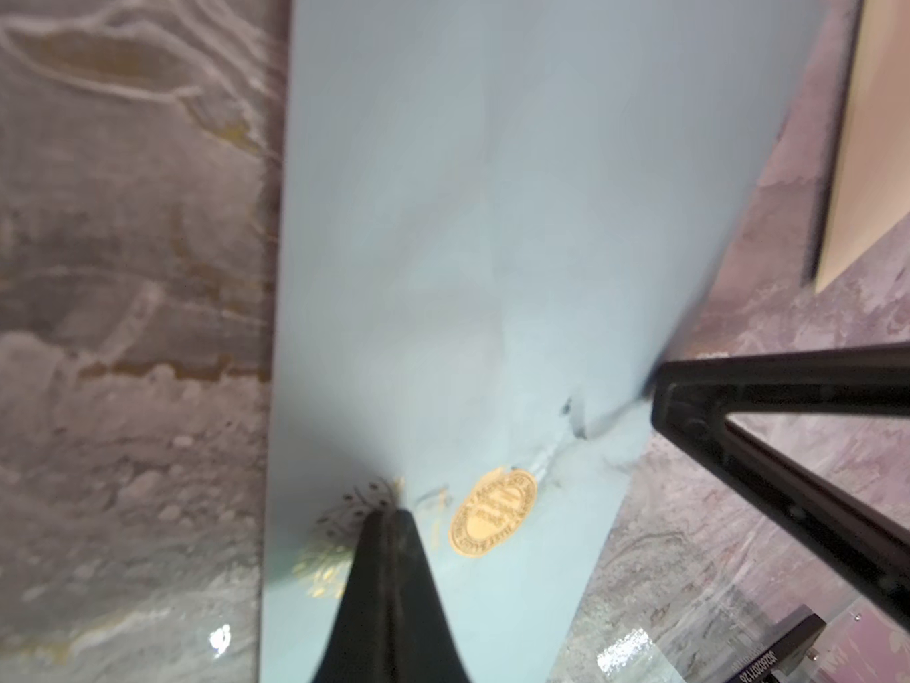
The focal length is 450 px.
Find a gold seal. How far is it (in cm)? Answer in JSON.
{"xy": [495, 507], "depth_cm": 11.2}
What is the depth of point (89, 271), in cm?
5.5
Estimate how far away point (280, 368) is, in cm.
7.1
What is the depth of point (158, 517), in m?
0.07
